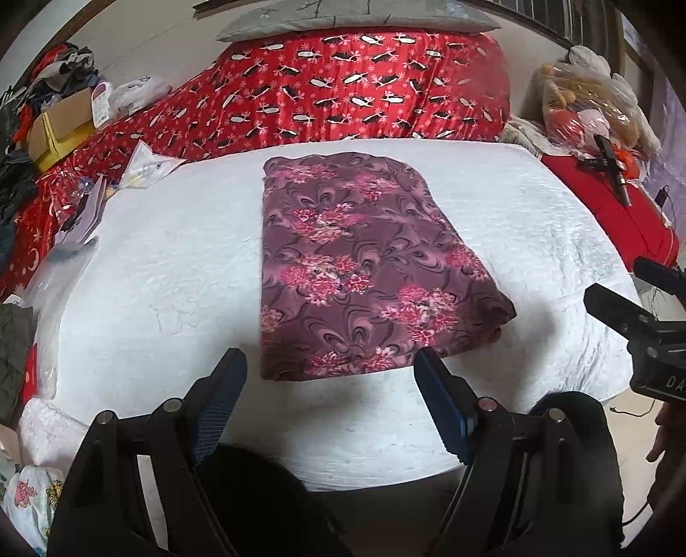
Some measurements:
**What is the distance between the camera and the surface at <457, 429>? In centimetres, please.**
Approximately 6.4 centimetres

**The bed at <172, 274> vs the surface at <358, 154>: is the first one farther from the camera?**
No

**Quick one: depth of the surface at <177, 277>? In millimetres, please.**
Approximately 284 millimetres

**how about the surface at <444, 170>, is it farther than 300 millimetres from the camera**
Yes

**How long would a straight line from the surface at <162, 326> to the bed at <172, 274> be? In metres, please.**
Approximately 0.075 metres

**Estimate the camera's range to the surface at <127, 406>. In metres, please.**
Approximately 0.183 metres

